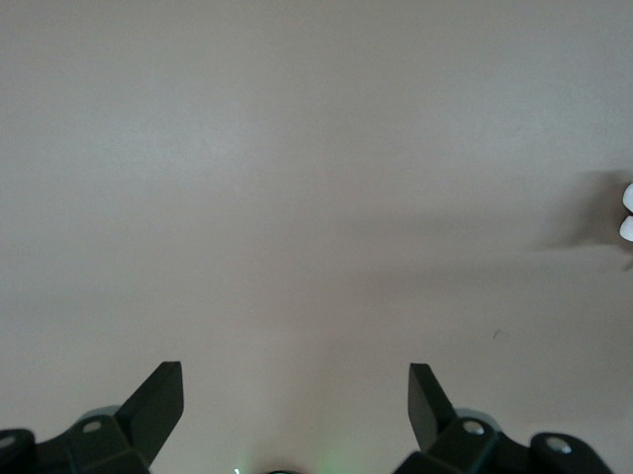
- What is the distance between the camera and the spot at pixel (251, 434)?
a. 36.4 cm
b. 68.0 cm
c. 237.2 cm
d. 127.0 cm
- b. 68.0 cm
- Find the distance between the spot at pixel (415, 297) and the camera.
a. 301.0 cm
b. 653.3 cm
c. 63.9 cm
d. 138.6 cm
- c. 63.9 cm
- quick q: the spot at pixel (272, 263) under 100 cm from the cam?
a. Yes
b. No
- a. Yes
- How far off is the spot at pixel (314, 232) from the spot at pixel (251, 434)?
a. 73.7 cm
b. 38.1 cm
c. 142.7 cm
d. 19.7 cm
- b. 38.1 cm
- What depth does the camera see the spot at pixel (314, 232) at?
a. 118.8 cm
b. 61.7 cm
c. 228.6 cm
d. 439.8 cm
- b. 61.7 cm
